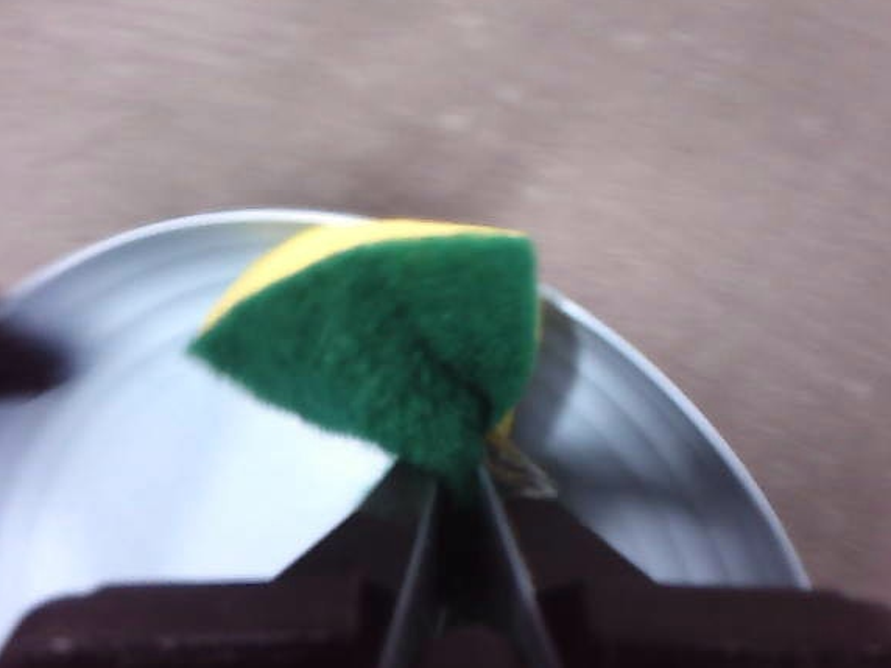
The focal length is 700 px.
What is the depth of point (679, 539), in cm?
17.5
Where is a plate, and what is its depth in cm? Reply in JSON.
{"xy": [145, 471], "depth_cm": 20.6}
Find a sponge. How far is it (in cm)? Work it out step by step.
Pixel: (388, 330)
Edges: (329, 428), (421, 222)
Apparent size = sqrt((421 - 329)^2 + (428 - 222)^2) = 226 px
True size ≈ 3.7 cm
Depth = focal length * true size / apparent size = 700 * 3.7 / 226 = 11.5 cm
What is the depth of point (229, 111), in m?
0.426
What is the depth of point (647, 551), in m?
0.179
